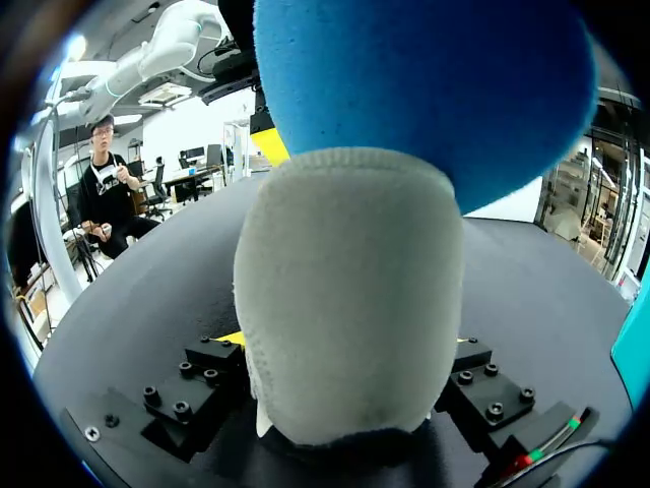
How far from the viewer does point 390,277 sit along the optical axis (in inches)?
1.65

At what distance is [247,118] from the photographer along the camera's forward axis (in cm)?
144.6

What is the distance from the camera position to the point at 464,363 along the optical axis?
0.210 feet

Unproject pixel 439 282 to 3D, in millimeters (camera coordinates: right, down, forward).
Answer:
(23, 7, 45)

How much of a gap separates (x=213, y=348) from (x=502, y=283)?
10.94 inches

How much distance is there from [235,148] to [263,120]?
220.6 centimetres

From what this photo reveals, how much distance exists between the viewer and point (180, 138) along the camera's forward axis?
3492 millimetres

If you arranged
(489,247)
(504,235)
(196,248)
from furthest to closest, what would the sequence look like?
(504,235), (489,247), (196,248)

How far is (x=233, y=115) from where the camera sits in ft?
4.691

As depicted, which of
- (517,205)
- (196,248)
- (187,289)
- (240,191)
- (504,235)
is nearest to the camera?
(187,289)

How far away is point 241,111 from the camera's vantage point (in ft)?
4.718

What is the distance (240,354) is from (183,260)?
0.233m

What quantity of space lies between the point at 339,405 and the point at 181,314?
18.0 centimetres

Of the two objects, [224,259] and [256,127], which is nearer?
[256,127]

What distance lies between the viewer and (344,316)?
0.140 ft

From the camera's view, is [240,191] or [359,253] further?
[240,191]

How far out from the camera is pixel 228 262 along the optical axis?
0.756ft

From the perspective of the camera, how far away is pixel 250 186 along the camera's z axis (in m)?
0.662

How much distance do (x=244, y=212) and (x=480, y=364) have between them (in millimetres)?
438

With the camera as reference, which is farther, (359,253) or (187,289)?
(187,289)

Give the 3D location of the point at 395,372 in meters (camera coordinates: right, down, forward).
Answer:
(0.013, 0.029, 0.043)

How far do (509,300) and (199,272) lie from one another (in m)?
0.349

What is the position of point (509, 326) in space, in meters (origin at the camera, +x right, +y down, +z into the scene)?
(0.155, 0.070, 0.140)
